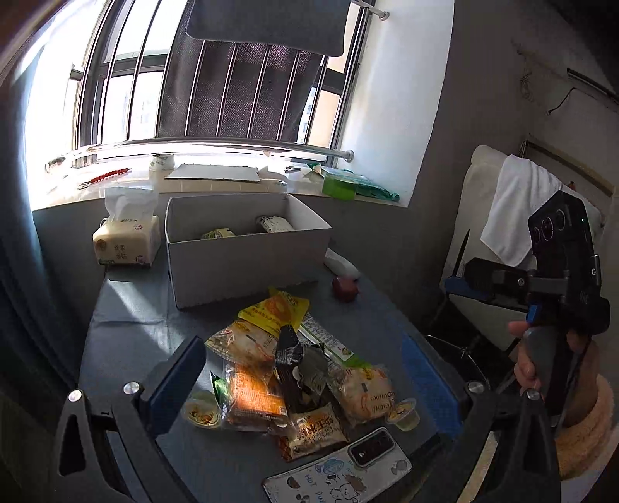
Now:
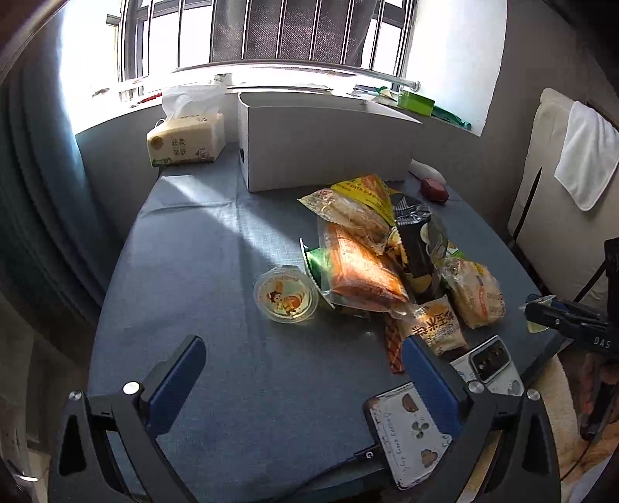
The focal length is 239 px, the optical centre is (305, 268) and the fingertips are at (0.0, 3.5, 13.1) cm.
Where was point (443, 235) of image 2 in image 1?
[321, 365]
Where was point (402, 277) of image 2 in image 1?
[285, 398]
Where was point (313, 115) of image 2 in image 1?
[223, 246]
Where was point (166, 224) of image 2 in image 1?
[113, 340]
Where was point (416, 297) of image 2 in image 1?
[302, 407]
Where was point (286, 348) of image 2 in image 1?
[207, 445]
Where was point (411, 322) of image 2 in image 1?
[294, 428]
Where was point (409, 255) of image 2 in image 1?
[287, 384]
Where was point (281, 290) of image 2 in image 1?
[198, 410]
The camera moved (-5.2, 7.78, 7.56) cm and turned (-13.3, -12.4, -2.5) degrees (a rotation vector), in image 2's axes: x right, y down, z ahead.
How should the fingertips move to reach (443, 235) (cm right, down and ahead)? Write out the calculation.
Match in image 1: (321, 365)
Lens distortion: too large to triangulate
Estimated depth ≈ 17.6 cm
Right of the camera ≈ 11.7 cm
Down from the camera ≈ -2.8 cm
From the fingertips = (right, down, depth) - fingertips = (11.7, -2.8, 17.6) - (0.0, 3.5, 13.1) = (11.7, -6.3, 4.5) cm
If I closed now, would that point be between the fingertips? no
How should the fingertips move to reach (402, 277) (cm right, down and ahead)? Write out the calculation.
Match in image 1: (285, 398)
Lens distortion: too large to triangulate
Estimated depth ≈ 18.4 cm
Right of the camera ≈ 7.9 cm
Down from the camera ≈ 0.7 cm
From the fingertips = (right, down, depth) - fingertips = (7.9, 0.7, 18.4) - (0.0, 3.5, 13.1) = (7.9, -2.8, 5.3) cm
If I closed now, would that point be between the fingertips? no
